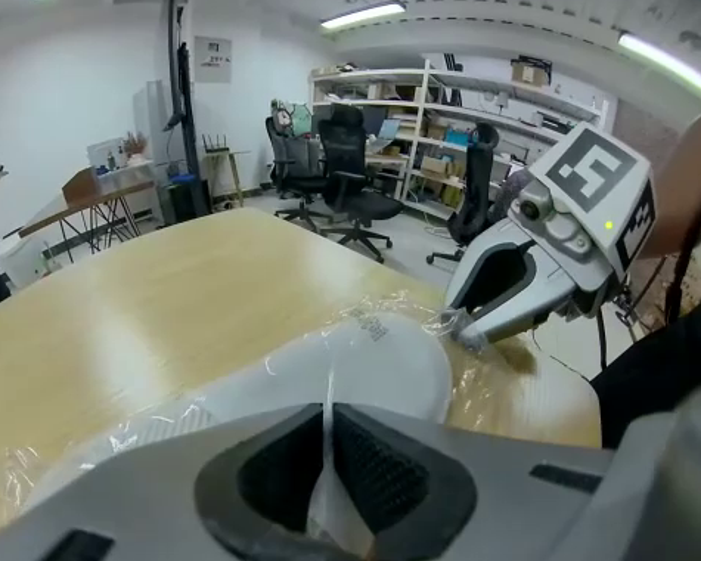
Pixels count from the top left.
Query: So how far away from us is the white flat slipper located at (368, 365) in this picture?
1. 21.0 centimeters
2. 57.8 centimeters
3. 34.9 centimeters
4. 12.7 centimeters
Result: 4
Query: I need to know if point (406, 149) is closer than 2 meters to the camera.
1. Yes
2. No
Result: 2
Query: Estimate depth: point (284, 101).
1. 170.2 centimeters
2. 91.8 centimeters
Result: 1
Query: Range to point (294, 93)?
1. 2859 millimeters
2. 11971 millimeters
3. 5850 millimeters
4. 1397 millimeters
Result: 1
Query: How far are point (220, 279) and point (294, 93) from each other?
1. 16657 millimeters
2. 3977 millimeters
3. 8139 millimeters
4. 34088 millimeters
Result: 2
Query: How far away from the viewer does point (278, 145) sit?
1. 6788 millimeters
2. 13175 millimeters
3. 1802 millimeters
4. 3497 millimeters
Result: 3
